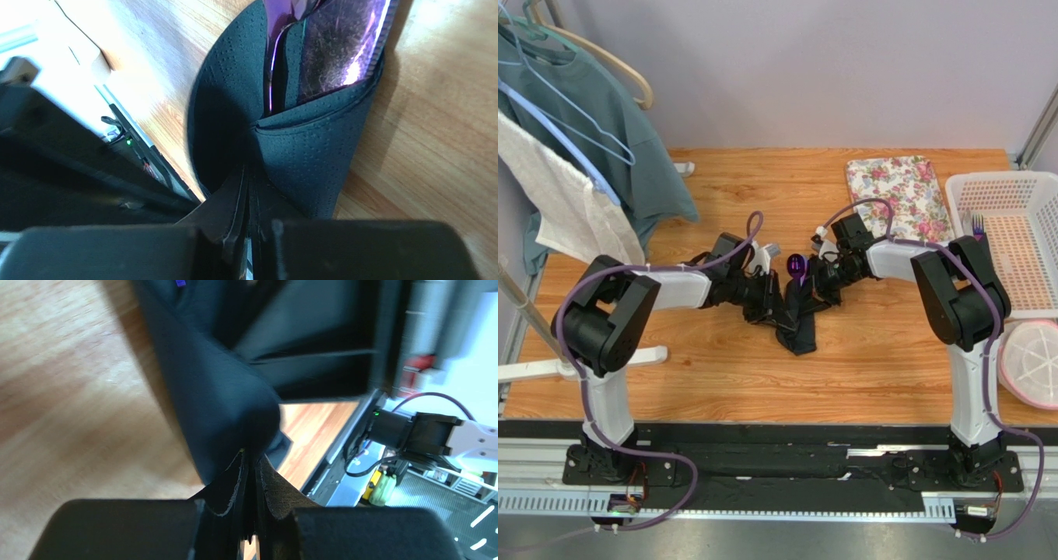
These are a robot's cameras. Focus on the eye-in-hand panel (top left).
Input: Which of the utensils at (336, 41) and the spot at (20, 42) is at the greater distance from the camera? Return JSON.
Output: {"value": "spot at (20, 42)"}
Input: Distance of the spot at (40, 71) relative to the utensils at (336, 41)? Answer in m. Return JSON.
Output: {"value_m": 0.134}
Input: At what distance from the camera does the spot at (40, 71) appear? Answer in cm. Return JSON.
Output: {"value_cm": 13.7}
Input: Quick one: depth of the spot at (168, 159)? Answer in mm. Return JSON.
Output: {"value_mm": 408}
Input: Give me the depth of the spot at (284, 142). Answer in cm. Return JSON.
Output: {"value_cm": 8.8}
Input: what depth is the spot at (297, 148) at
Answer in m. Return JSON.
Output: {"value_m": 0.085}
